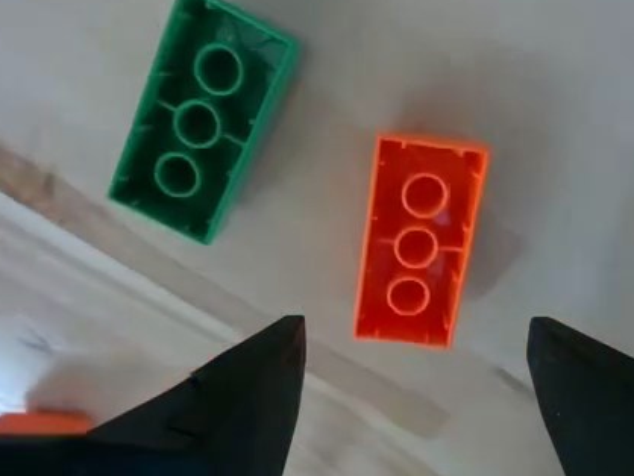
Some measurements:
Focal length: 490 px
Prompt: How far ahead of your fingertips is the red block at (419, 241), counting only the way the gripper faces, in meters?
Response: 0.049

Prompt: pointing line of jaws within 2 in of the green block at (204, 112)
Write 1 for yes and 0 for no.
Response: 0

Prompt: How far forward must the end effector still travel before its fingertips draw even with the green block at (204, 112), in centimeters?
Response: 5.2

